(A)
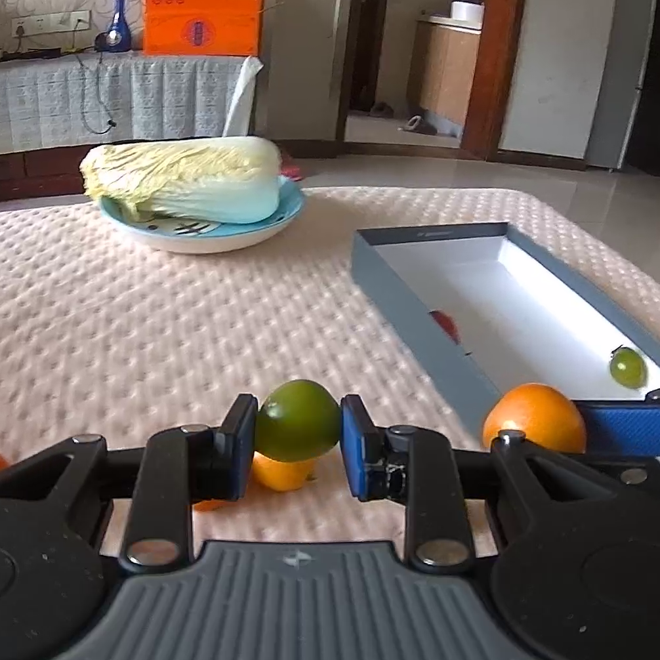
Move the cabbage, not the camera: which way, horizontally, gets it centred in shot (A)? right
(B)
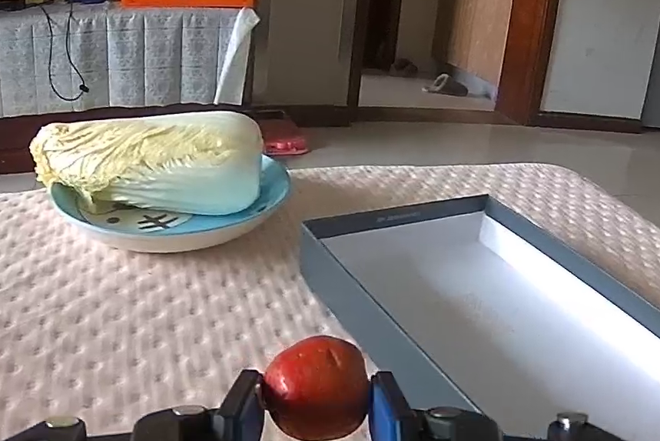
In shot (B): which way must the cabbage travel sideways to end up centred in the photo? right
